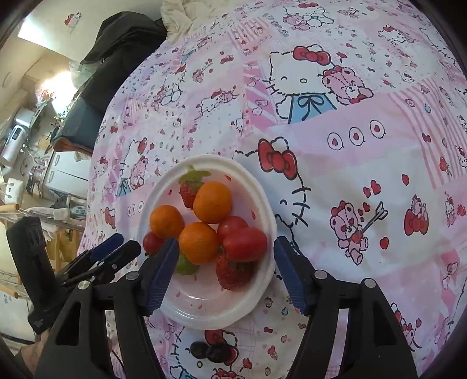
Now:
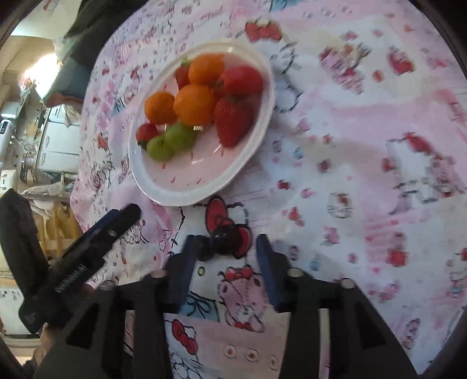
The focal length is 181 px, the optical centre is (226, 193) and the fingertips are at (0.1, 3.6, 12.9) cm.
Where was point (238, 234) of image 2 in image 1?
[229, 352]
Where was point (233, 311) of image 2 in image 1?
out of view
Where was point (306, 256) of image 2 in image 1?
[275, 375]
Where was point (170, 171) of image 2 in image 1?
[175, 283]
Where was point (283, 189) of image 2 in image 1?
[267, 332]
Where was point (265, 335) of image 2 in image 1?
out of view
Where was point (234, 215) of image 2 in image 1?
[227, 338]
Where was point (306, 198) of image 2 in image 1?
[283, 342]
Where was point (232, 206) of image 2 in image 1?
[226, 332]
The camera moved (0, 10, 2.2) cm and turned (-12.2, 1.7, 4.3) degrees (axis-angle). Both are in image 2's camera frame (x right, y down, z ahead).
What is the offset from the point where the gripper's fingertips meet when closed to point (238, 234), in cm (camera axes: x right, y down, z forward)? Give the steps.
Match in image 1: (229, 352)
Lens distortion: too large to triangulate
Depth ≈ 14.4 cm
Right of the camera = (x − centre x) × depth ÷ focal length = (238 − 226) × 14.4 ÷ 181 = 1.0 cm
Down from the camera = (y − centre y) × depth ÷ focal length = (234 − 193) × 14.4 ÷ 181 = 3.3 cm
From the fingertips = (right, down, depth) − fingertips = (1.0, 3.3, 14.4) − (0.1, 3.6, 12.9) = (0.9, -0.3, 1.5) cm
Between the fingers? no
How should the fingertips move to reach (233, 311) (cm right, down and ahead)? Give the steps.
Match in image 1: out of view, so can't triangulate
Depth ≈ 13.4 cm
Right of the camera ≈ 0.6 cm
Down from the camera ≈ 10.3 cm
From the fingertips = (right, down, depth) − fingertips = (0.6, 10.3, 13.4) − (0.1, 3.6, 12.9) = (0.5, 6.7, 0.5) cm
Between the fingers? no
